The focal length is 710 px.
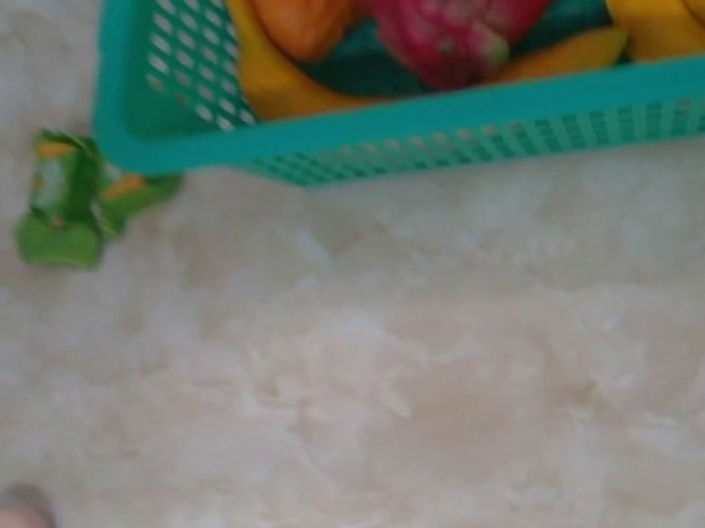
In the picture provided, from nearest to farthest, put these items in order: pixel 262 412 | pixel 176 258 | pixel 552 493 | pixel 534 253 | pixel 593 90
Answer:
pixel 593 90, pixel 552 493, pixel 534 253, pixel 262 412, pixel 176 258

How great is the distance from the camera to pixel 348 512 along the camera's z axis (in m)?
0.32

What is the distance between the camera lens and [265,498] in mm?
339

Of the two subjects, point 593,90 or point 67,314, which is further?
point 67,314

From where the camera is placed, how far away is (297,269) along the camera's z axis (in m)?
0.37

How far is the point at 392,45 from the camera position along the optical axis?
31.7 cm

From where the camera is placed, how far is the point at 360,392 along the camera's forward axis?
1.104ft

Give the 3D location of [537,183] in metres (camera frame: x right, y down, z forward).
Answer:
(0.089, -0.039, 0.333)

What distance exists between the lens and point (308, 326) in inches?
14.13

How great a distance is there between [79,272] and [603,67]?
1.024 ft

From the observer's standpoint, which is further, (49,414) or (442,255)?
(49,414)

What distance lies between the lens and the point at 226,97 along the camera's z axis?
0.36 meters

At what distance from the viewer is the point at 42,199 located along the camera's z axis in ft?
1.43

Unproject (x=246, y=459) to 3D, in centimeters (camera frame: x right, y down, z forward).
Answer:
(-5.2, 9.7, 35.0)

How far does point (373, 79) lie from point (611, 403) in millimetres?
208

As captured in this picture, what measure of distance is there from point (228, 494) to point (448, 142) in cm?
20.0

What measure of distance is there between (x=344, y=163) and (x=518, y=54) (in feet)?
0.33

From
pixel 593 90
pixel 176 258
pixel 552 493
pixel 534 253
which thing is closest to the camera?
pixel 593 90

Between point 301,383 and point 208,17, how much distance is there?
0.19 metres

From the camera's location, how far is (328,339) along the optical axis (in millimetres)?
352

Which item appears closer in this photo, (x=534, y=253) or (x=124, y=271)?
(x=534, y=253)

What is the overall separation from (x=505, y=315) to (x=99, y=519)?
23.6cm

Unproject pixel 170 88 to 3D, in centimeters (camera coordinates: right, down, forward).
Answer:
(-8.1, -7.9, 33.3)
